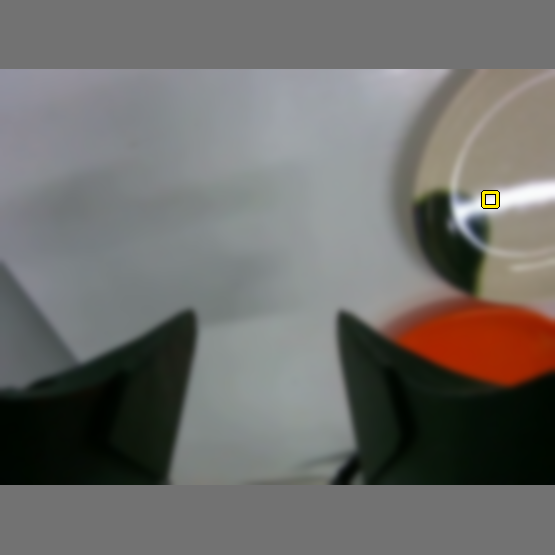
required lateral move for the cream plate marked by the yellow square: right
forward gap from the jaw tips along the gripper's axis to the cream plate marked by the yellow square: 7.4 cm
